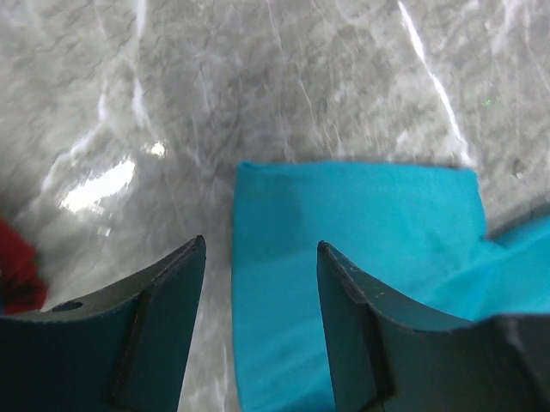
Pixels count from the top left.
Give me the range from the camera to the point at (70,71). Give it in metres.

0.144 metres

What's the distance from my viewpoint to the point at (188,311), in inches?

4.8 inches

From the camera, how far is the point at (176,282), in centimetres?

10.7 centimetres

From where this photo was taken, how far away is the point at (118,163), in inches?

6.1 inches

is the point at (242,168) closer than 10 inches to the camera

yes

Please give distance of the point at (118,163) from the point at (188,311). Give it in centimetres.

7.9 centimetres

